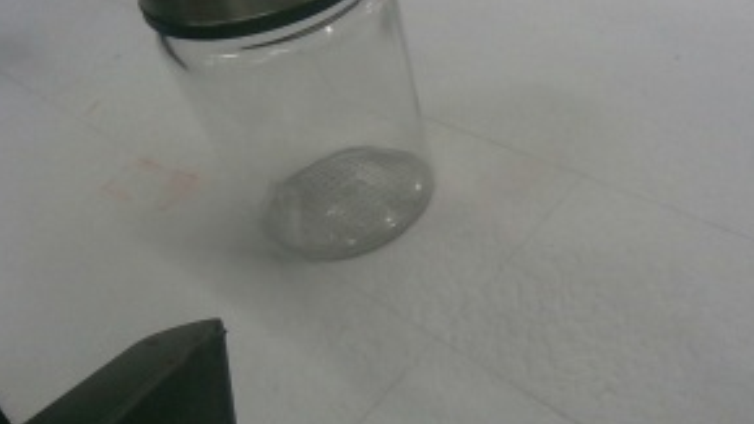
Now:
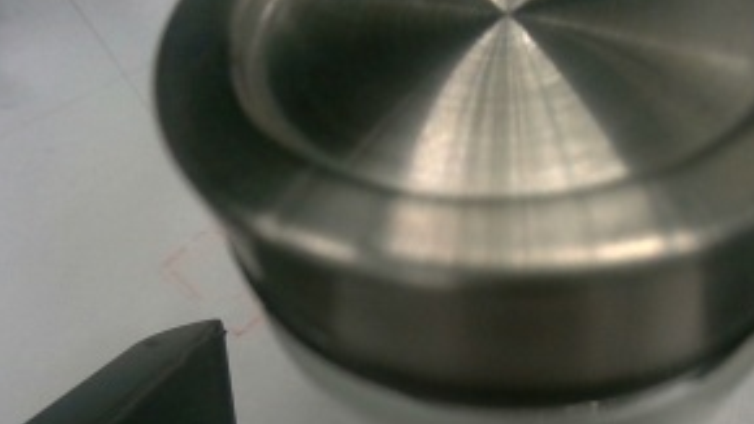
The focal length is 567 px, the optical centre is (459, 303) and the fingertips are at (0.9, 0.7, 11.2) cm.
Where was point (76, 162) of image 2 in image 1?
[20, 152]
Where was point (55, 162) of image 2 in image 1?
[2, 156]
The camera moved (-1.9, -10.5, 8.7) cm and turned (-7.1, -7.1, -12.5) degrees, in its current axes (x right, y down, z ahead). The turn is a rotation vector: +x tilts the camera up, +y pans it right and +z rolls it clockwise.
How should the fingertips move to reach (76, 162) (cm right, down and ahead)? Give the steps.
In image 1: (20, 152)
Lens distortion: small
With the camera's turn undone = (20, 152) rotated by (7.1, 7.1, 12.5) degrees = (152, 7)
Parallax in y = 7 - 162 = -155 px
Pixels from centre = 7 - 303 = -296 px
Depth = (focal length · move down - pixels from centre · move ahead) / parallax = (567 · (-10.5) - (-296) · 8.7) / (-155) = (-5953.5 - (-2575.2)) / (-155) = -3378.3 / (-155) = 21.8 cm
Right of the camera ≈ -14.9 cm
Down from the camera ≈ -5.5 cm
Offset = (right, down, depth) - fingertips = (-14.9, -5.5, 21.8) - (0.9, 0.7, 11.2) = (-15.8, -6.2, 10.6) cm
Is that point where the fingertips would close? no
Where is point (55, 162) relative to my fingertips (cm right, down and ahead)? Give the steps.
In image 1: (2, 156)
Lens distortion: small
With the camera's turn undone = (2, 156) rotated by (7.1, 7.1, 12.5) degrees = (136, 8)
Parallax in y = 8 - 162 = -154 px
Pixels from centre = 8 - 303 = -295 px
Depth = (focal length · move down - pixels from centre · move ahead) / parallax = (567 · (-10.5) - (-295) · 8.7) / (-154) = (-5953.5 - (-2566.5)) / (-154) = -3387 / (-154) = 22.0 cm
Right of the camera ≈ -15.9 cm
Down from the camera ≈ -5.5 cm
Offset = (right, down, depth) - fingertips = (-15.9, -5.5, 22.0) - (0.9, 0.7, 11.2) = (-16.8, -6.2, 10.8) cm
Is that point where the fingertips would close? no
